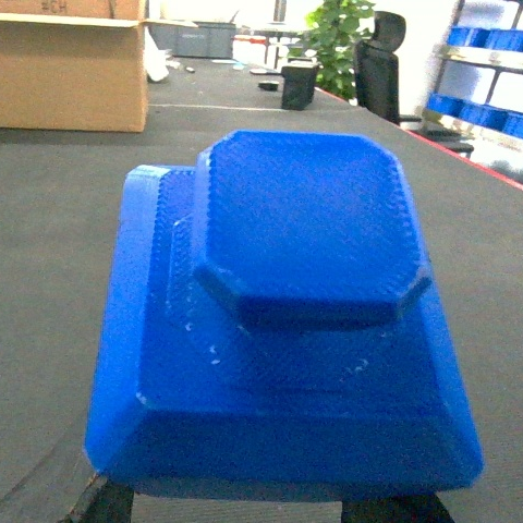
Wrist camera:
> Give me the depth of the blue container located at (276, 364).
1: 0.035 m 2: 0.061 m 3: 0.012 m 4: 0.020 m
2
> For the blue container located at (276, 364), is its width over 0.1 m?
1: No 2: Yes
1
